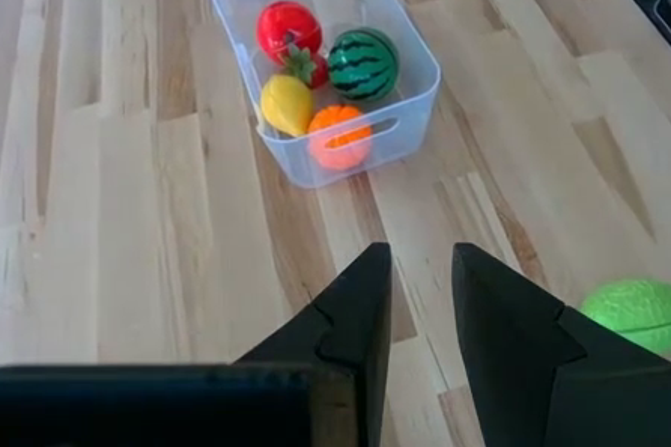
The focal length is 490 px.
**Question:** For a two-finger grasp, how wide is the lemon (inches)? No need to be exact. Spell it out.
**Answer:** Two inches.

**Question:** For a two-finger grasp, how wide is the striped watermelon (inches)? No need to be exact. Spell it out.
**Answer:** Two inches.

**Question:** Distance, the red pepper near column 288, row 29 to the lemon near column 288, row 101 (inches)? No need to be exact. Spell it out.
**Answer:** Three inches.

